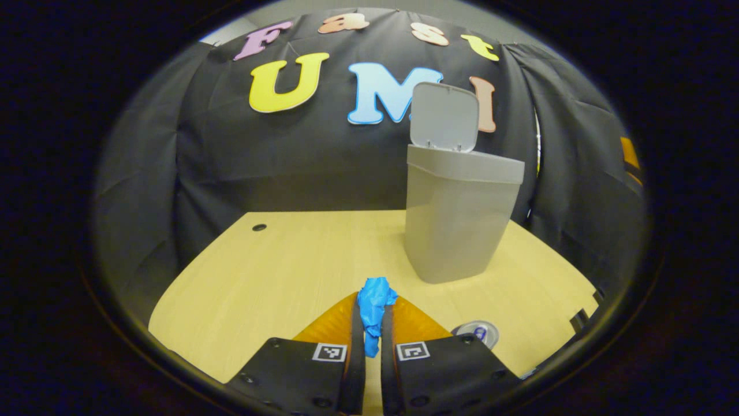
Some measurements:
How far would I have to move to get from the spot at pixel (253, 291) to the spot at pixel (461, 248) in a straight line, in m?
Approximately 0.461 m.
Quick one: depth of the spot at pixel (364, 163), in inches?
Depth: 27.5 in.
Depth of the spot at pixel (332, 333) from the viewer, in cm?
I'd say 8.4 cm.
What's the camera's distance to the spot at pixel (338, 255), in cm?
Depth: 48.2 cm.
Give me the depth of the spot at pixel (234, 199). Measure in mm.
About 717 mm.
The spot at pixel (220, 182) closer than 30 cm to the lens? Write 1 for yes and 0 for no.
0
